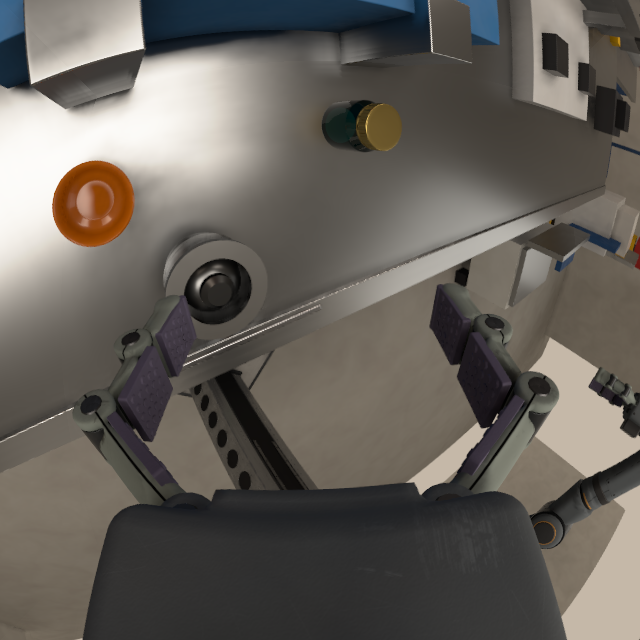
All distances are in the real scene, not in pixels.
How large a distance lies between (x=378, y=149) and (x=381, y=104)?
57 millimetres

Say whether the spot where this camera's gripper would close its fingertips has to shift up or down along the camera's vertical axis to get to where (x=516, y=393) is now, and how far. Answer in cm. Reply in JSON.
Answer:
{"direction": "down", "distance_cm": 2.6}

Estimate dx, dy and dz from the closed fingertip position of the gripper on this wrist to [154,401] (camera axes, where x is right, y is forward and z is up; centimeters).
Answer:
(-5.3, -3.9, -3.2)

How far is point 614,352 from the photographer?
4062 mm

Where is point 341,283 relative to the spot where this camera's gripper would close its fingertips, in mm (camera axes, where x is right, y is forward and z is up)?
(40, 419, 58)

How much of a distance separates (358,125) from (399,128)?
0.189 feet

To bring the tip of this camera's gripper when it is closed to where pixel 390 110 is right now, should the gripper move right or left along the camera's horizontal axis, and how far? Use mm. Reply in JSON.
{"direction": "right", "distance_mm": 89}

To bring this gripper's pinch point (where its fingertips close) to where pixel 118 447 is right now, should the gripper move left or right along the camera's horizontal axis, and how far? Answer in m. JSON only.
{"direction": "left", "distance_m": 0.049}

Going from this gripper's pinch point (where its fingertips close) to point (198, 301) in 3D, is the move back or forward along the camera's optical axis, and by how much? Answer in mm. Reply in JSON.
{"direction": "forward", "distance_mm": 215}

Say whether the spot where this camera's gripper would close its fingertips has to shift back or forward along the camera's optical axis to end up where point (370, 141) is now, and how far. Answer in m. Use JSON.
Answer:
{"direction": "forward", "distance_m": 0.208}

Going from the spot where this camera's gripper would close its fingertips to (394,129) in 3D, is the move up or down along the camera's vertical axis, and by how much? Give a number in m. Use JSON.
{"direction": "up", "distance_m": 0.232}

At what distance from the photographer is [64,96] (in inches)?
6.70

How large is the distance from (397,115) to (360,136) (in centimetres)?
5.9

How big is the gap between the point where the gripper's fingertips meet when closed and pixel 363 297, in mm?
461

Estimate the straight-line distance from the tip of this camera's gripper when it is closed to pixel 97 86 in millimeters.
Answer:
275

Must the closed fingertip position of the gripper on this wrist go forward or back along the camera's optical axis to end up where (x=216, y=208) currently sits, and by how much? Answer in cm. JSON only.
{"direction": "forward", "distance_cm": 24.0}

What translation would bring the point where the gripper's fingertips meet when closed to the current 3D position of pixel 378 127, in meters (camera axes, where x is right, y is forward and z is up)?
(0.073, 0.203, 0.225)

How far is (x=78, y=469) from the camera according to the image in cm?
132.0

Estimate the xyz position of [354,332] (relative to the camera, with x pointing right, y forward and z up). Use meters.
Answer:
(0.211, 2.010, -0.076)

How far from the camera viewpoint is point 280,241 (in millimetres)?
455
